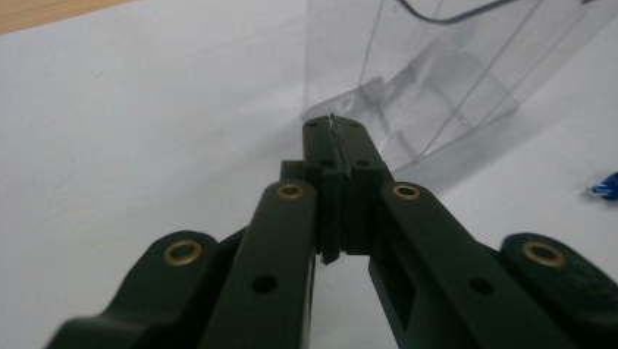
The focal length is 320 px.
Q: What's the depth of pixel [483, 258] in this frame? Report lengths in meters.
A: 0.060 m
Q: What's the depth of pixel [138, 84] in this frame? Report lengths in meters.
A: 0.189 m
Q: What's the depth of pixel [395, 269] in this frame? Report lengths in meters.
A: 0.078 m
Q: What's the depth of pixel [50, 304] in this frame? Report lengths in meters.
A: 0.132 m
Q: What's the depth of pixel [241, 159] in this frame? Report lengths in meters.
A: 0.170 m
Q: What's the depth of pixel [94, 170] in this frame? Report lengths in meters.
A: 0.161 m
